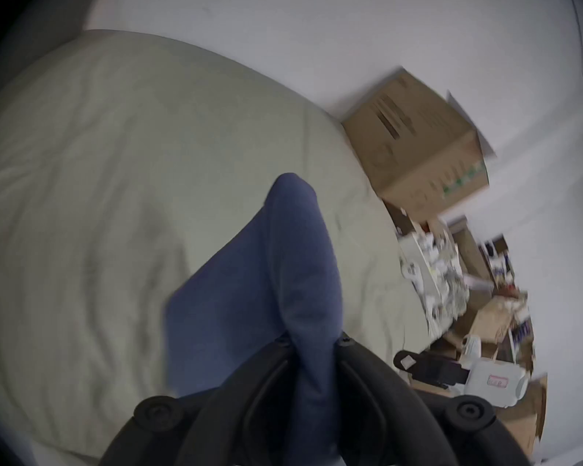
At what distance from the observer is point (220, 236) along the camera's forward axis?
301 millimetres

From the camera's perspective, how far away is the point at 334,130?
0.924 meters

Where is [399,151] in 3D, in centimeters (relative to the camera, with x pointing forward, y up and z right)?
(73.8, 34.2, 43.3)

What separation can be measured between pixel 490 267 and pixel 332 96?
212.2 cm

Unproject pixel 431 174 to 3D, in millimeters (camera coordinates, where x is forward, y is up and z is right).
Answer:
(689, 245, 552)

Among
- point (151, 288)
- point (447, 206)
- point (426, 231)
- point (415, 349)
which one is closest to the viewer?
point (151, 288)

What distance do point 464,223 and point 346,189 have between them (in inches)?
98.65

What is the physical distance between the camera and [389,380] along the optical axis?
0.182 feet

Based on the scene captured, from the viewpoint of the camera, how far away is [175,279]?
9.12 inches

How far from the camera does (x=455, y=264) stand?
96.8 cm

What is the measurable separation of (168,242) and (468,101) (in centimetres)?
174.7

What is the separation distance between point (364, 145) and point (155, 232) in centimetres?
94.2

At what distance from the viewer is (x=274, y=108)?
25.70 inches

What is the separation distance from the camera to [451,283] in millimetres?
714

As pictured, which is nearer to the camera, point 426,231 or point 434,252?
point 434,252

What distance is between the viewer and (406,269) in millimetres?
607

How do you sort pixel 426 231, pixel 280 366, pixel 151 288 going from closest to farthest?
pixel 280 366 < pixel 151 288 < pixel 426 231

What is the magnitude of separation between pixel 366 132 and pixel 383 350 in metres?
0.939

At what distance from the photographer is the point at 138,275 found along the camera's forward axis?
0.205 m

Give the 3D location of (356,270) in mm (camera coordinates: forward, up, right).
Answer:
(455, -85, 148)

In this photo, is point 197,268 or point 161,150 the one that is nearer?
point 197,268

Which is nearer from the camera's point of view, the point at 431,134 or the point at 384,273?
the point at 384,273

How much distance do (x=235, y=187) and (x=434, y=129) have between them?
76.3 centimetres
